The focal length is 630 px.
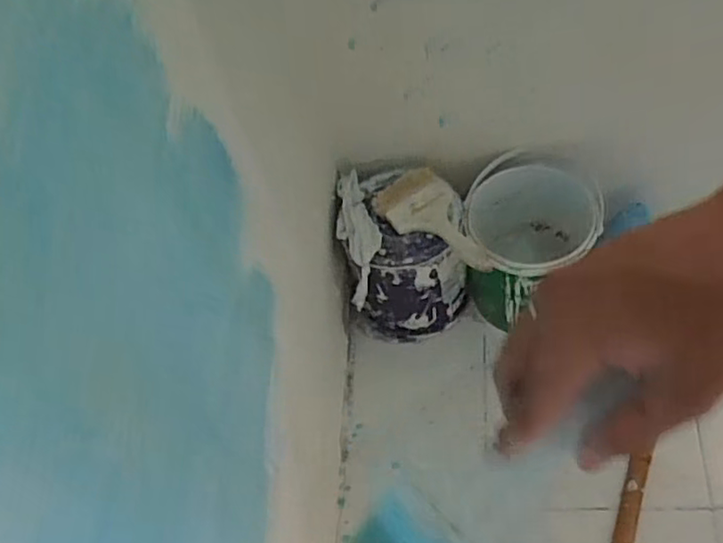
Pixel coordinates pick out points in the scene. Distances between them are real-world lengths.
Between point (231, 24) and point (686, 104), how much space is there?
587mm

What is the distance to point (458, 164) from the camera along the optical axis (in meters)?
0.926

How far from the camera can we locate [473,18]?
729mm

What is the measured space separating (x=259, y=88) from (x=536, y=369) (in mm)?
723

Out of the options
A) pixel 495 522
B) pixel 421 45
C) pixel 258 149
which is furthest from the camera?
pixel 258 149

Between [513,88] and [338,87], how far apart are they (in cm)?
22.3

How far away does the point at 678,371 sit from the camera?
212mm

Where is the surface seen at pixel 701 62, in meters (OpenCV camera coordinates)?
(0.427, -0.260, 0.780)

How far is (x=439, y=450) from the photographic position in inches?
33.50

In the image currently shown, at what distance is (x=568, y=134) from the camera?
0.859 m

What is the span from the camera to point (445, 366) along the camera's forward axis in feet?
3.024

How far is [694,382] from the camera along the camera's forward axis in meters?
0.211

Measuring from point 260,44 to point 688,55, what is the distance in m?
0.521

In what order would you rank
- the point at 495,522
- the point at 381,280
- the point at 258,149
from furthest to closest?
the point at 258,149 → the point at 381,280 → the point at 495,522

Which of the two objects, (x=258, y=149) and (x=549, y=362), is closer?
(x=549, y=362)

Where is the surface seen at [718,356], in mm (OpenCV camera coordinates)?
(128, 30, 209)

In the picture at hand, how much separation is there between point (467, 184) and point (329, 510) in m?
0.509

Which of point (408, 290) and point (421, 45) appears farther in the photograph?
point (408, 290)

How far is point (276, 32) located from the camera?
2.620 ft

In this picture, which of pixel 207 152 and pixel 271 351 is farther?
pixel 271 351

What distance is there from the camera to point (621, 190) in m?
0.932

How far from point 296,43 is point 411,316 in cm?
38.8

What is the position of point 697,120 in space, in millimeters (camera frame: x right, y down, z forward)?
(469, -210, 858)
